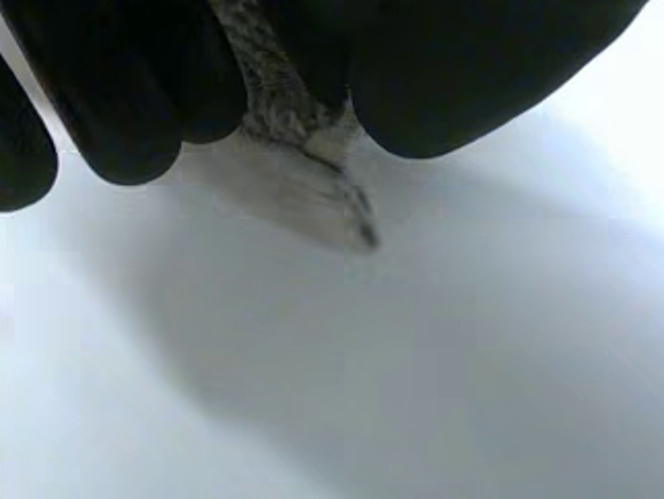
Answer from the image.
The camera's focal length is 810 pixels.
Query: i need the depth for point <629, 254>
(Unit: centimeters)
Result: About 20.1 centimeters.
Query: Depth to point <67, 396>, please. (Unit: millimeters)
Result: About 202 millimeters.
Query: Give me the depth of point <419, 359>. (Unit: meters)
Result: About 0.198 meters.
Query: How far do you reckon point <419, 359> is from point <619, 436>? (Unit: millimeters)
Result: About 45 millimeters.
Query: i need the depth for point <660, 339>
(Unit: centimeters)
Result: About 19.5 centimeters.
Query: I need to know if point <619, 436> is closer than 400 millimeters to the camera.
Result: Yes.
